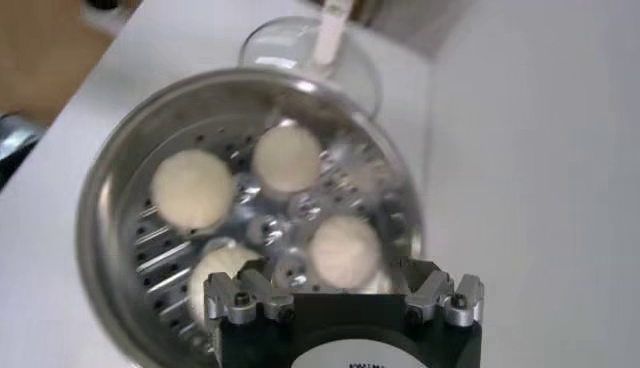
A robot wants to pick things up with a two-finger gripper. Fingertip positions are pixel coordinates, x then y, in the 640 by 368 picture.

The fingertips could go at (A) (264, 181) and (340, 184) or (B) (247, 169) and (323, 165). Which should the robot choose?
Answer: B

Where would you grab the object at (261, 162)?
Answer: [[251, 143], [321, 182]]

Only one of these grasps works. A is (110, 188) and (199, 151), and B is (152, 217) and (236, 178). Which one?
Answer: B

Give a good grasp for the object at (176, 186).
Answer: [[152, 214], [233, 175]]

